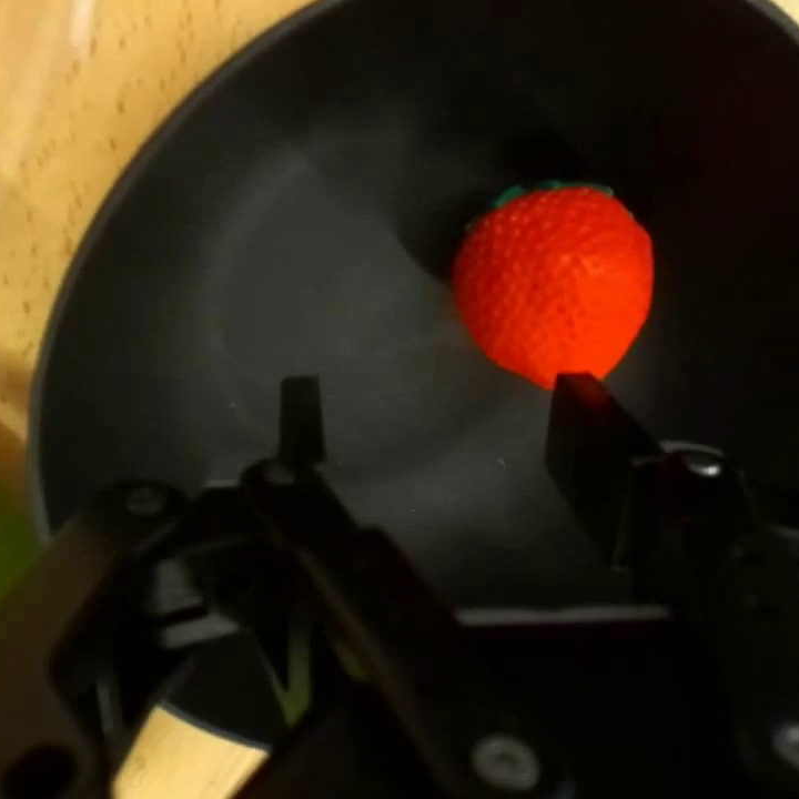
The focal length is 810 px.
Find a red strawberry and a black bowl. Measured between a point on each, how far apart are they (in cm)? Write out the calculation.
Red strawberry: at (550, 279), depth ≈ 16.9 cm
Black bowl: at (260, 273), depth ≈ 19.3 cm
Offset across the image ≈ 6.3 cm
Depth offset = 19.3 - 16.9 = 2.4 cm
Total distance = √(offset across the image² + depth offset²) = √(6.3² + 2.4²) = 6.7 cm
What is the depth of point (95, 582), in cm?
9.8
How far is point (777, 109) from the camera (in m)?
0.153
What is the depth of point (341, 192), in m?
0.189
